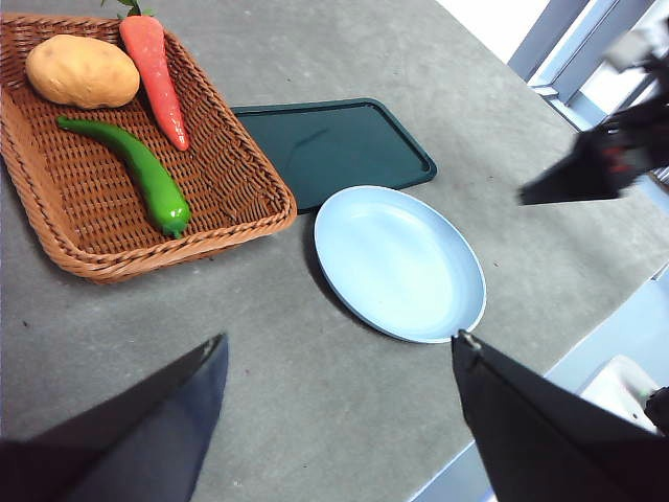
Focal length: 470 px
- What gripper opening do I need for the pale potato?
- 2.4 inches
- which is nearer, the pale potato or the black tray
- The pale potato
- How far off is the green pepper from whoever took this picture?
- 15.3 inches
- What is the distance between the camera and the brown wicker basket?
- 15.5 inches
